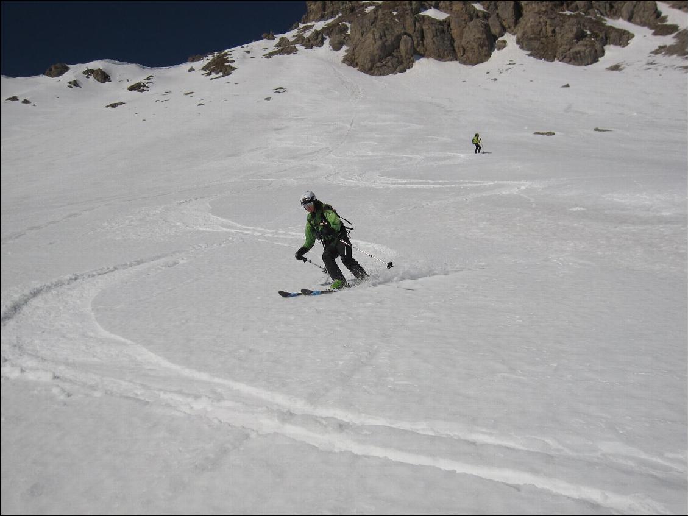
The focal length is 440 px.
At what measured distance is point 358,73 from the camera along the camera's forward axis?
72.0 metres

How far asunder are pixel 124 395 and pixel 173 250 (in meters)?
7.04

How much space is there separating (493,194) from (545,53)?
7318cm

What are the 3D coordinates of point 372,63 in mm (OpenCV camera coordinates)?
(4720, -32587, 73922)

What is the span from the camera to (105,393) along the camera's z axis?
426 centimetres

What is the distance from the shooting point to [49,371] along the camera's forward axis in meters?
4.84

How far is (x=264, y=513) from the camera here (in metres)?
2.67

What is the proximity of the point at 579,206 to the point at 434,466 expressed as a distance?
11.6m

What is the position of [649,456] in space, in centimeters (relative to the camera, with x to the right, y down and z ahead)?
(204, 132, 294)

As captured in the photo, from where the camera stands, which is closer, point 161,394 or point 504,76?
point 161,394

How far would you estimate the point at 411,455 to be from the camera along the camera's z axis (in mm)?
3059

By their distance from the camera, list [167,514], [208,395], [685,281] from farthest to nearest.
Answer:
[685,281] > [208,395] > [167,514]

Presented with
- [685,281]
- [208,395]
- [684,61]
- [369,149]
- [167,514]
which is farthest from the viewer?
[684,61]

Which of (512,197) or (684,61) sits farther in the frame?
(684,61)

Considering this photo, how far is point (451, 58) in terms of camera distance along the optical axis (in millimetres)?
78219

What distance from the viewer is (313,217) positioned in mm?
7516

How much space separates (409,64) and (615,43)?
34.0 metres

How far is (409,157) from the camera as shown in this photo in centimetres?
2538

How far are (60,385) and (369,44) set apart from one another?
81.0 meters

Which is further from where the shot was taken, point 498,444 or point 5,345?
point 5,345

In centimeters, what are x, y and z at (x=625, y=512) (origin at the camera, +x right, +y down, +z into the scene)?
(159, 144, 249)

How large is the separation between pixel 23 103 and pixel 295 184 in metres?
63.2

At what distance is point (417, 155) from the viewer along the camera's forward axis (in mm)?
25822
